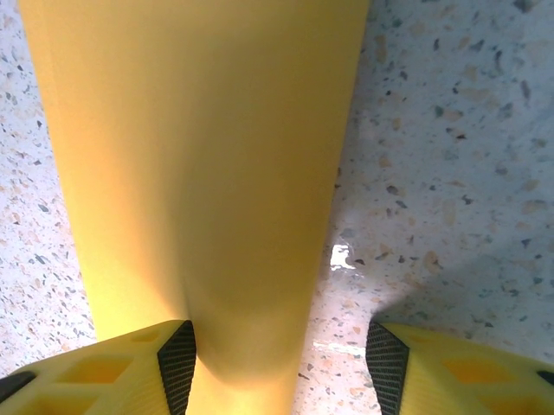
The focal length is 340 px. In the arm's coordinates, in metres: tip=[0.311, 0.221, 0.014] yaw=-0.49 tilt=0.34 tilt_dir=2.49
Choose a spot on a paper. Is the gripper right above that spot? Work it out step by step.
Paper: at (200, 173)
Spot straight below the gripper: (290, 322)
Error right in the image ~ -0.023 m
Error up in the image ~ 0.043 m
Image right, in the arm's axes = (cos(yaw), sin(yaw)) = (cos(-0.49), sin(-0.49)) = (0.882, -0.471)
Image up, in the arm's axes = (-sin(yaw), cos(yaw)) = (0.471, 0.882)
Move = error right * image right + error up * image up = -0.023 * (0.882, -0.471) + 0.043 * (0.471, 0.882) = (0.000, 0.049) m
Goal = tip + move = (0.311, 0.221) + (0.000, 0.049) = (0.311, 0.270) m
Distance to move = sqrt(0.000**2 + 0.049**2) = 0.049 m
Lined up (within 0.02 m)? 0.049 >= 0.02, so no
